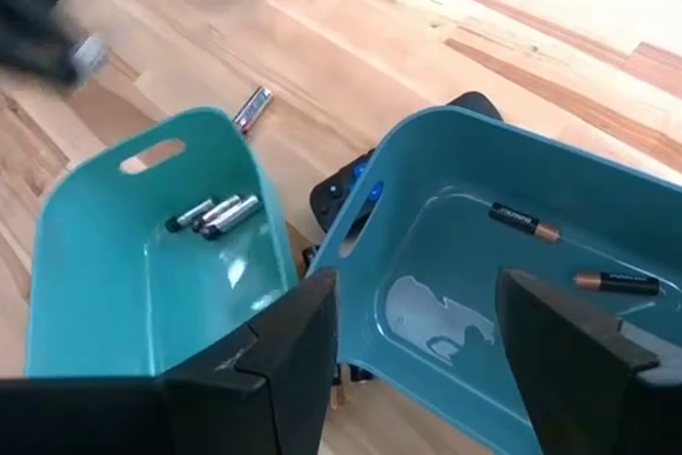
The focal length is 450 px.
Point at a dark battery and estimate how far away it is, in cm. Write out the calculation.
Position in the image: (521, 221)
Edges: (491, 209), (558, 236)
Span in pixels = sqrt((558 - 491)^2 + (236 - 209)^2) = 72 px
True span: about 4.4 cm
Depth = focal length * true span / span in pixels = 450 * 4.4 / 72 = 27.5 cm
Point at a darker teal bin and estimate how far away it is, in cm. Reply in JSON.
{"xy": [458, 160], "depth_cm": 27.0}
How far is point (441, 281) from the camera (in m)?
0.28
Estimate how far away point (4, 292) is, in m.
0.37
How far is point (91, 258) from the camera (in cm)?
29.3
